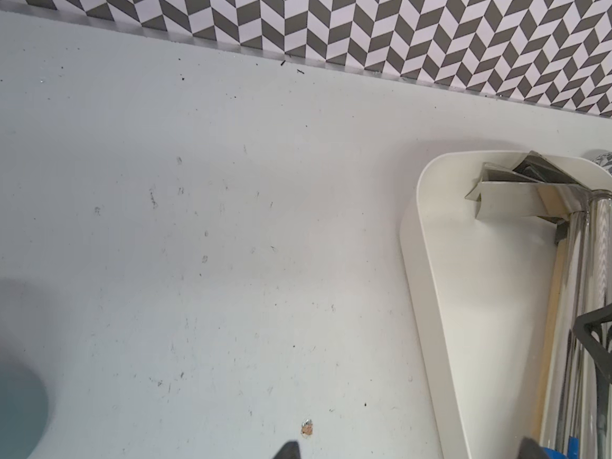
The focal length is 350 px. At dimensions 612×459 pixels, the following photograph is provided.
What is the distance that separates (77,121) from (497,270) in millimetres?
450

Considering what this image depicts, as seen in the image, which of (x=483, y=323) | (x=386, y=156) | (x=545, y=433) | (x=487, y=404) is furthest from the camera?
(x=386, y=156)

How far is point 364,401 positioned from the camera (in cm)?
30.2

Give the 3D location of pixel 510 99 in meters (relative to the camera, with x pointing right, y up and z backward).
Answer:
(0.320, 0.191, -0.505)

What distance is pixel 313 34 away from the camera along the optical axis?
1.510ft

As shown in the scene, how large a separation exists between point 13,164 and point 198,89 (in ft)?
0.564

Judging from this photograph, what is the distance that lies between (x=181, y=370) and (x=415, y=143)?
338 millimetres

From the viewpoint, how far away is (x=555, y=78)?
48.0cm

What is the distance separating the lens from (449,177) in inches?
14.51

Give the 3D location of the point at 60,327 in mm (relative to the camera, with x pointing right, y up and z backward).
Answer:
(-181, -71, -316)

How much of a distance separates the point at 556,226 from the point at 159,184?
455 mm

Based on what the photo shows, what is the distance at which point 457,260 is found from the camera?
36.4 centimetres

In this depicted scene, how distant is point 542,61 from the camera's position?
462mm

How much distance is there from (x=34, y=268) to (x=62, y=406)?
0.106 meters

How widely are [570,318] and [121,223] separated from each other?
1.385 ft

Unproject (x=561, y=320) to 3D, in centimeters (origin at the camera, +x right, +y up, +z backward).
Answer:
(24.6, -8.3, -29.8)

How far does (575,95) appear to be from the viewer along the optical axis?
1.645 feet

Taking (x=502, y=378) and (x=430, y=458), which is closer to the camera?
(x=430, y=458)

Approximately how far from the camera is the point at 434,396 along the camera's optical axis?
288 millimetres

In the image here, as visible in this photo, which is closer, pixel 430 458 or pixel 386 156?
pixel 430 458

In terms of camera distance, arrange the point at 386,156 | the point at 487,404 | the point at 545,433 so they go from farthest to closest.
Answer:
the point at 386,156
the point at 487,404
the point at 545,433

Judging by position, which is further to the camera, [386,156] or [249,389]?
[386,156]

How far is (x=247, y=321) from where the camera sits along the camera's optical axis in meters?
0.325
